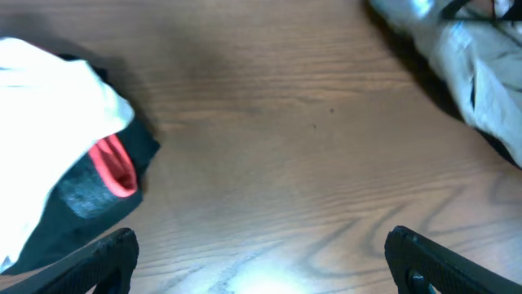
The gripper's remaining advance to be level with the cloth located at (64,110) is 14.7cm.
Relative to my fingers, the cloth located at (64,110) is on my left.
